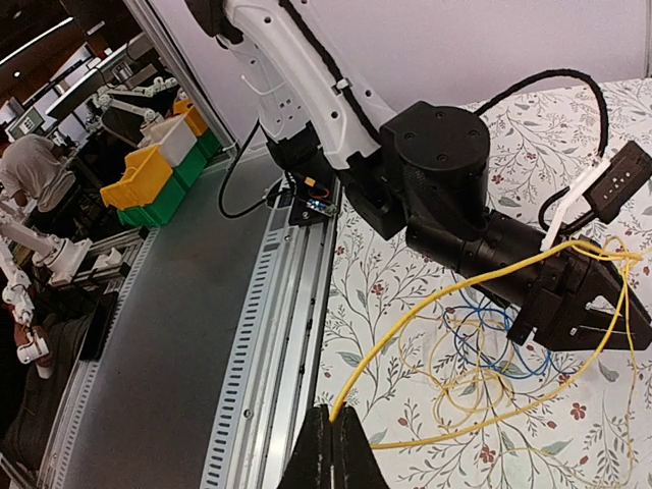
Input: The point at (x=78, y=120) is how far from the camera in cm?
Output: 314.6
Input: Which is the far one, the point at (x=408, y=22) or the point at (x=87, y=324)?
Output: point at (x=87, y=324)
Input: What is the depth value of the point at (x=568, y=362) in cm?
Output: 27.2
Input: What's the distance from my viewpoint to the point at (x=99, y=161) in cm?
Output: 321.3
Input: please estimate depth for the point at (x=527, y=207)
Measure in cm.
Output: 40.5
